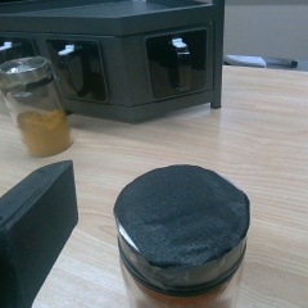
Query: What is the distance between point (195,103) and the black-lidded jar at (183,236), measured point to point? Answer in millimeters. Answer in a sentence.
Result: Point (195,103) and the black-lidded jar at (183,236) are 375 millimeters apart.
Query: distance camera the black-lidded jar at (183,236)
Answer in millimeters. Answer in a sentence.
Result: Along the camera's viewing axis, the black-lidded jar at (183,236) is 117 millimeters out.
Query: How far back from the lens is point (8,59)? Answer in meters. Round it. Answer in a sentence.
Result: Point (8,59) has a depth from the camera of 0.47 meters.
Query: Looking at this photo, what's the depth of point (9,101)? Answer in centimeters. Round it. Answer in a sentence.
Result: Point (9,101) sits 37 centimeters from the camera.
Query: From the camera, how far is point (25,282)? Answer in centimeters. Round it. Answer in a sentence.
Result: The distance from the camera to point (25,282) is 7 centimeters.
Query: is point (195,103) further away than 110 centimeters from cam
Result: no
